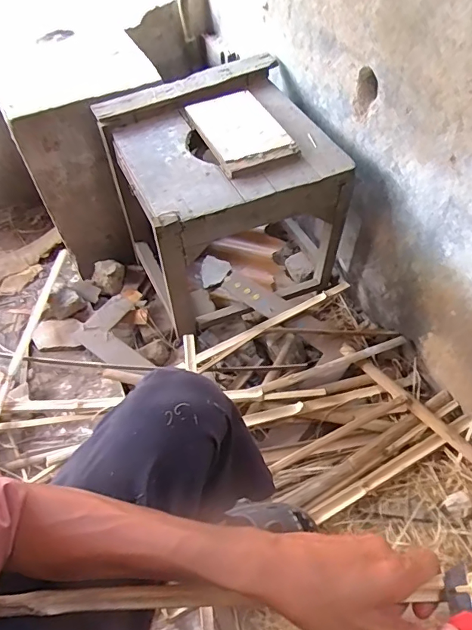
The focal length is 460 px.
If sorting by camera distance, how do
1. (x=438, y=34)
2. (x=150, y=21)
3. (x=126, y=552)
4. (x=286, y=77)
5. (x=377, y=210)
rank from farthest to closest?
(x=150, y=21), (x=286, y=77), (x=377, y=210), (x=438, y=34), (x=126, y=552)

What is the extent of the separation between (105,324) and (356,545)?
94.0 centimetres

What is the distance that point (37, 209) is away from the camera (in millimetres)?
1416

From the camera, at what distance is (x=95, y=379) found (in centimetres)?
110.2

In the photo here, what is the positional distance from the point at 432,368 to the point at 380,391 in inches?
5.27

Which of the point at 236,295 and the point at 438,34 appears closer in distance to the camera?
the point at 438,34

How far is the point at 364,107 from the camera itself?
0.928 meters

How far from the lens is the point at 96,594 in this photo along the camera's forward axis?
416mm

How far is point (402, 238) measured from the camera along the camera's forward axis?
971mm

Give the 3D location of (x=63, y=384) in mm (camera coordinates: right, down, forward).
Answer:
(-419, 168, 1111)

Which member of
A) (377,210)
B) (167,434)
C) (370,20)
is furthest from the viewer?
(377,210)

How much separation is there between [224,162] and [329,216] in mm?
252

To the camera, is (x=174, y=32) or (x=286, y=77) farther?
(x=174, y=32)

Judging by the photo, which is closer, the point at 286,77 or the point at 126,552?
the point at 126,552

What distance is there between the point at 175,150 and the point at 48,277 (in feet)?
1.840

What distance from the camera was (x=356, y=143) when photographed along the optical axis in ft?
3.210

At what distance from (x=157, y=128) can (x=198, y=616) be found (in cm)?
98.1

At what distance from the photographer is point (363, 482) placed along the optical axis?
0.942 m

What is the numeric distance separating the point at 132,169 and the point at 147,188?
6.6 cm

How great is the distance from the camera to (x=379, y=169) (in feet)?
3.090

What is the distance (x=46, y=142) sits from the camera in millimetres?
1083

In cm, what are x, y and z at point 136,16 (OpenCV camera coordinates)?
(-30.8, -92.5, 142.0)

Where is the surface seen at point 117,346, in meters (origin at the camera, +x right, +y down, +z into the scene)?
(-0.293, 0.079, 1.134)
